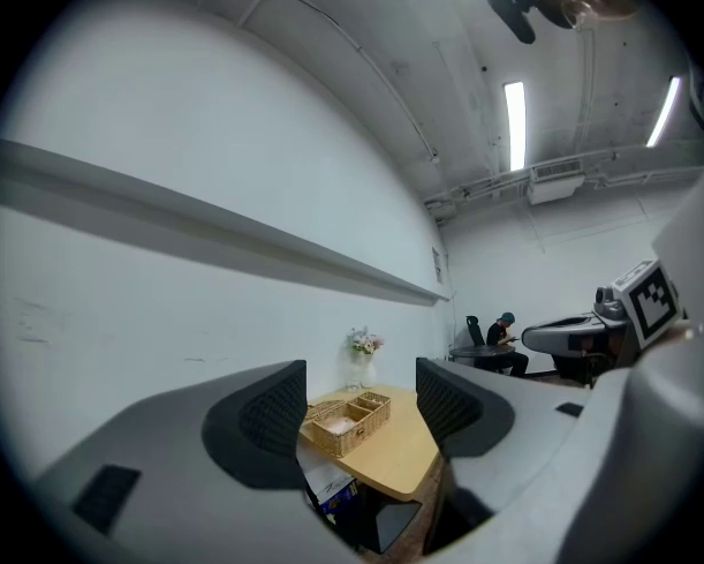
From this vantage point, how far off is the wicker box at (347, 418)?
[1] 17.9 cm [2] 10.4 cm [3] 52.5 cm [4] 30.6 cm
3
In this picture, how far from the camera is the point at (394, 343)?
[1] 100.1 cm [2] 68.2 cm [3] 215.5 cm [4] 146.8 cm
4
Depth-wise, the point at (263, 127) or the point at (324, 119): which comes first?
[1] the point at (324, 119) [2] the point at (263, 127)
2
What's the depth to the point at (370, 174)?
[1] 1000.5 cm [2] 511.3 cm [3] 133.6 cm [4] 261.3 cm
3
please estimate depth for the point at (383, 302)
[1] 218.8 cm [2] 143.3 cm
2
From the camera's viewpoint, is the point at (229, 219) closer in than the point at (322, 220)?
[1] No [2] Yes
2
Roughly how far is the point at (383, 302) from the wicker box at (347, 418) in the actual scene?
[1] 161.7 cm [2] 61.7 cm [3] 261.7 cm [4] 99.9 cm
4
